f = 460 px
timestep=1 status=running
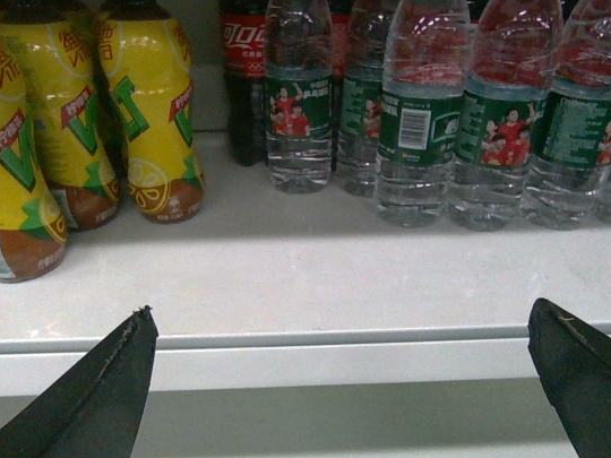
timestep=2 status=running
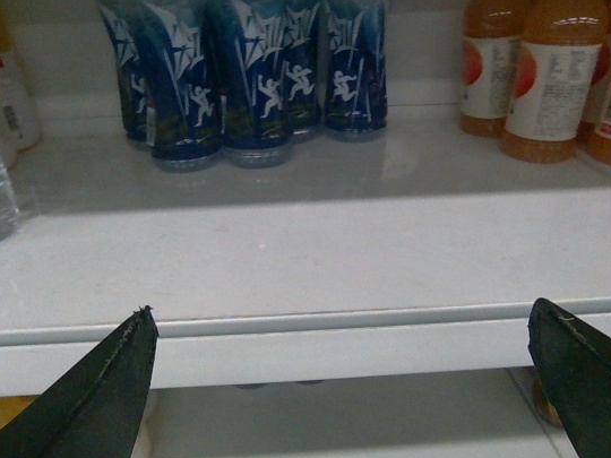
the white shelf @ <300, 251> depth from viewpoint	30.8 cm.
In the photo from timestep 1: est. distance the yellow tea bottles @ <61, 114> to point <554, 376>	36.0 cm.
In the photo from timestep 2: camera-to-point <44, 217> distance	35.5 cm.
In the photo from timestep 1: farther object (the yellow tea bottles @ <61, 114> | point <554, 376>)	The yellow tea bottles @ <61, 114>.
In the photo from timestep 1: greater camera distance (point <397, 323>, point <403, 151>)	Point <403, 151>.
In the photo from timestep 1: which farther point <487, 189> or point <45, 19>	Point <487, 189>.
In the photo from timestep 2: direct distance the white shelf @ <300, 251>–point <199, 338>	9.4 cm.
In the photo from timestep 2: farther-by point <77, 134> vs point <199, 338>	27.6 cm.
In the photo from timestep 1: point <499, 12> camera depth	31.8 cm.
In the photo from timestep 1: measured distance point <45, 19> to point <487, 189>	35.6 cm.
